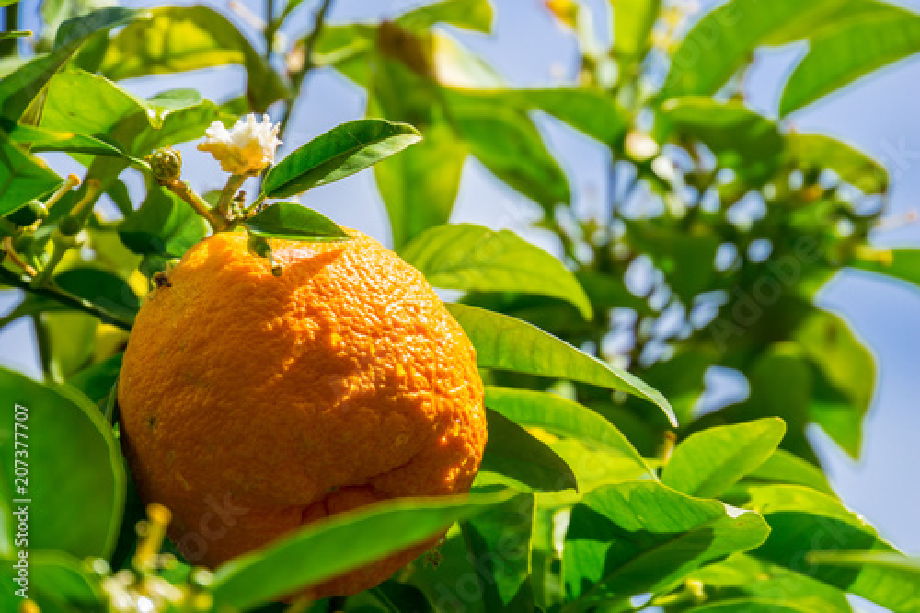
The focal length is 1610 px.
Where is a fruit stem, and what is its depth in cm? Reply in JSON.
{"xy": [197, 203], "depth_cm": 39.6}
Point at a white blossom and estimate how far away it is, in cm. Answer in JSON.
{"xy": [243, 144], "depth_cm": 38.5}
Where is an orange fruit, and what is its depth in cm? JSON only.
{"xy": [295, 396], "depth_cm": 35.2}
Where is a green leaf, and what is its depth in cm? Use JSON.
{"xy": [341, 547], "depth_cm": 29.2}
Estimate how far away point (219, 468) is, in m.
0.352
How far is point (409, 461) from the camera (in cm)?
36.7
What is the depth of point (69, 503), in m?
0.341
